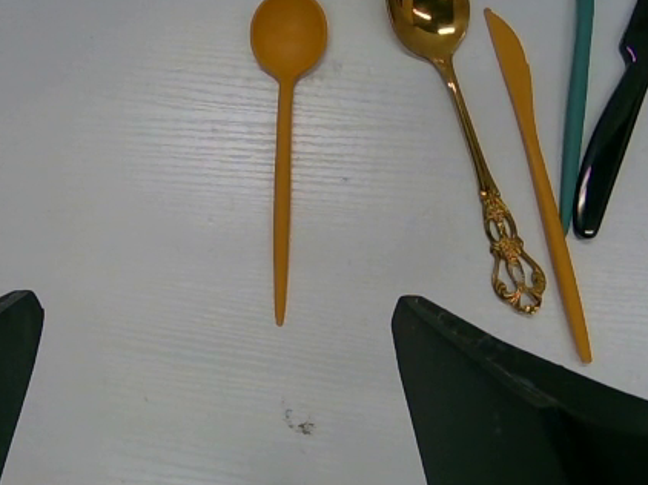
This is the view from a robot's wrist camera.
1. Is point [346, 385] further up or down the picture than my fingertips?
Down.
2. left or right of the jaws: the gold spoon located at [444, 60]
right
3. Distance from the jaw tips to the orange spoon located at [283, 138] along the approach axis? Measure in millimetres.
162
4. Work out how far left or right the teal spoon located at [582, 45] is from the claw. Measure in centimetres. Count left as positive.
-18.1
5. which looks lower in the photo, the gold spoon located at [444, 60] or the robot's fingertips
The robot's fingertips.
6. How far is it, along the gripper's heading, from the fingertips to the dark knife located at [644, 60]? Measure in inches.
7.1
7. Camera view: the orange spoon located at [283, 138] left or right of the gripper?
right
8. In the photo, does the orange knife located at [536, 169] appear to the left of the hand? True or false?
False.
